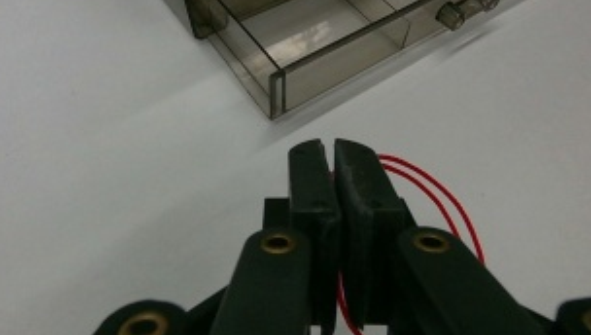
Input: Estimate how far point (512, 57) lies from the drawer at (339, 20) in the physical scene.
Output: 9.3 cm
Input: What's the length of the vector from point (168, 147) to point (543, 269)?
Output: 15.9 cm
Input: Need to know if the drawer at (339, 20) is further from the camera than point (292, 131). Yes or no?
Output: yes
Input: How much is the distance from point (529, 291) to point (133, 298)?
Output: 14.4 cm
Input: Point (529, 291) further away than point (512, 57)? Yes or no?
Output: no
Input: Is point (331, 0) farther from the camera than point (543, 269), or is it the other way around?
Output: point (331, 0)
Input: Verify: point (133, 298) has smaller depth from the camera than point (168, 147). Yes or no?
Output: yes
